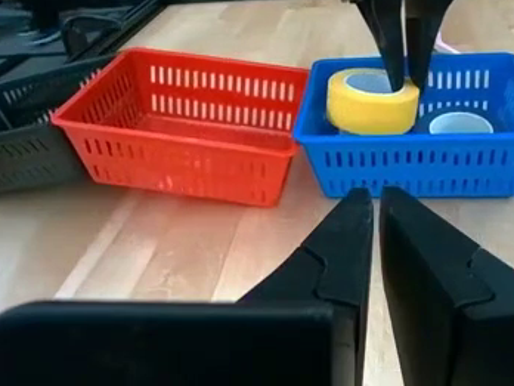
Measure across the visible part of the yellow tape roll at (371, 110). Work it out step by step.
Real size: about 6.0 cm
Edge pixels: (328, 101), (417, 101)
Size in the image = 417 - 328 = 89 px
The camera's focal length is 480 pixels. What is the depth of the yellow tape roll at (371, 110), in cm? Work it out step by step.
Distance from the camera = focal length * real size / size in the image = 480 * 6.0 / 89 = 32.4 cm
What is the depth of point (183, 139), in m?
0.29
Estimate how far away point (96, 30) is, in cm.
61.5
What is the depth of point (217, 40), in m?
0.60
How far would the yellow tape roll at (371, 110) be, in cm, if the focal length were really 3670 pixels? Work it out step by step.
Distance from the camera = focal length * real size / size in the image = 3670 * 6.0 / 89 = 247.4 cm
